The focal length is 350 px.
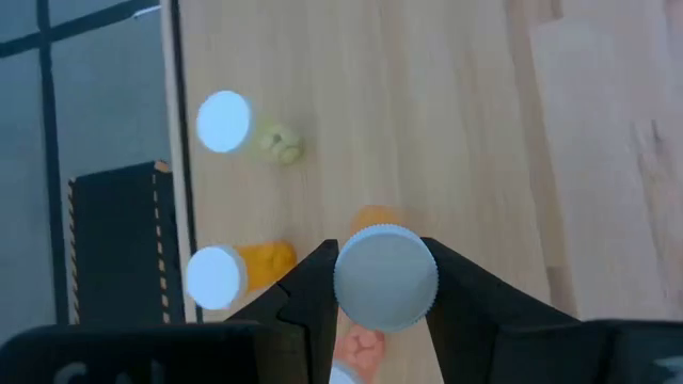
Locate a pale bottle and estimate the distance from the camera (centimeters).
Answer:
[240,127], 14.3 centimeters

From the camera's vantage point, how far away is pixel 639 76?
19.7cm

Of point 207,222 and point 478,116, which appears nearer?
point 478,116

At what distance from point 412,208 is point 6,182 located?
6.672ft

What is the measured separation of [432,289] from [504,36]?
0.501ft

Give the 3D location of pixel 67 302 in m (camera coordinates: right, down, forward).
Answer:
(-1.134, 0.438, 1.398)

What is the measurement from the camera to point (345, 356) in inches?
7.19

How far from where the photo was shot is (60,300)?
1410 millimetres

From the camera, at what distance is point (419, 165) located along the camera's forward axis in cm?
18.4

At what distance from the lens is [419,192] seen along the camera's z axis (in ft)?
0.602

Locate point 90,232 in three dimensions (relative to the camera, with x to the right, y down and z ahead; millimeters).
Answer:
(-1024, 147, 1376)

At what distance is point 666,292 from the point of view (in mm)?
190

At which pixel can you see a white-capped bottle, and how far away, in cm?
[385,280], 8.3 cm

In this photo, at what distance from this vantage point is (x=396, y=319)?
3.27 inches

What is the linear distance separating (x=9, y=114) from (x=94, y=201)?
643 millimetres

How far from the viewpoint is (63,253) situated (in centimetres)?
141.3

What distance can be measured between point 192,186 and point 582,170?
24.0 centimetres

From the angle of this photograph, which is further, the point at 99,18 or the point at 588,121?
the point at 99,18

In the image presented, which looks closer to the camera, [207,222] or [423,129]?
[423,129]
